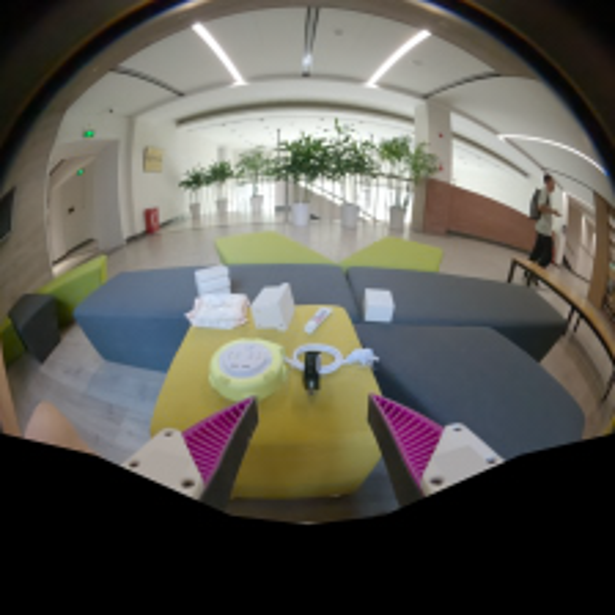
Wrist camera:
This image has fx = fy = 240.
For my depth test, please say which of pixel column 275, row 479 and pixel column 163, row 168 is the farther object. Pixel column 163, row 168
In terms of distance from the camera, does pixel column 473, row 231 exceed pixel column 237, row 374? Yes or no? Yes
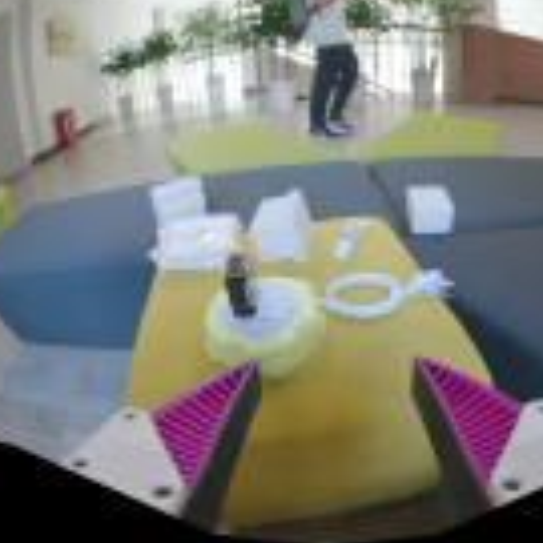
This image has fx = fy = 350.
For my depth test, please say which of pixel column 359, row 215 and pixel column 142, row 34 is the farther object. Pixel column 142, row 34
In terms of distance from the camera, does pixel column 376, row 6 exceed pixel column 536, row 275? Yes or no? Yes
